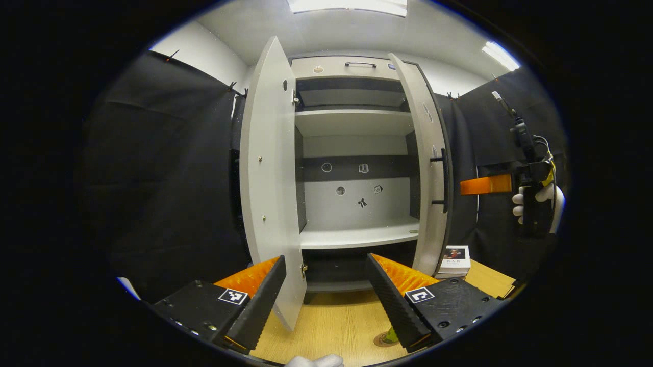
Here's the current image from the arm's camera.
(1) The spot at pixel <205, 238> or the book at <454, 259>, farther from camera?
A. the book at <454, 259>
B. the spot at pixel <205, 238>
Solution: B
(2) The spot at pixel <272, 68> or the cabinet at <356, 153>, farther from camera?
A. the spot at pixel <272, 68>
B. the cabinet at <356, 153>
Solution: B
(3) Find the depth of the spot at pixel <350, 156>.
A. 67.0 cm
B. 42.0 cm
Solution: A
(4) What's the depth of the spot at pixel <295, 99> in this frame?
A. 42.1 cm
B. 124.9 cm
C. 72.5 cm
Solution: A
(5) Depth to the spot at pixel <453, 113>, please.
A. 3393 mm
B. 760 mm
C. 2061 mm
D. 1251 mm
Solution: B
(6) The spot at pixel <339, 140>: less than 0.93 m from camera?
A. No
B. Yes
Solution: B
